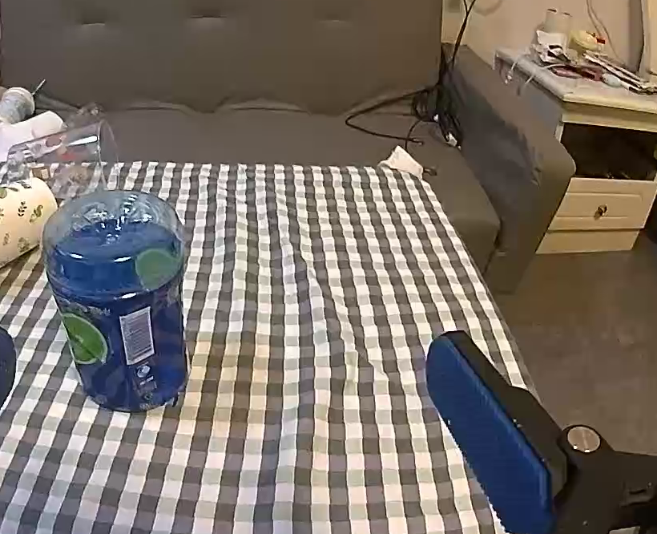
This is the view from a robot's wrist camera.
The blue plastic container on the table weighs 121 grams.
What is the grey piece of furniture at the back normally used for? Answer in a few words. Sitting or lounging on
Estimate how far from the lens the point at (x=118, y=300) is. Report lengths in cm. Reply in plain English. 20.6 cm or so.
Distance between the spot at pixel (x=135, y=399) and the checked tabletop at (x=304, y=290) please
Report lengths in cm. Reply in plain English. Looks like 14.6 cm.
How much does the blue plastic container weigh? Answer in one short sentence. The blue plastic container weighs 121 grams.
Tell me the distance between the point at (x=118, y=300) and the spot at pixel (x=339, y=107). Report lengths in cm. Reply in plain English. Looks like 106.2 cm.
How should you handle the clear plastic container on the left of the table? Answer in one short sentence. Grip it gently so the thin plastic walls don't get crushed.
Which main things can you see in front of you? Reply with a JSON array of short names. ["blue plastic container", "checked tablecloth", "clear plastic container", "leaf-patterned roll", "grey sofa", "black cables", "cabinet with a drawer"]
Which of the checked tabletop at (x=304, y=290) and the spot at pixel (x=135, y=399) is at the greater distance from the camera? Reply in plain English. The checked tabletop at (x=304, y=290) is further.
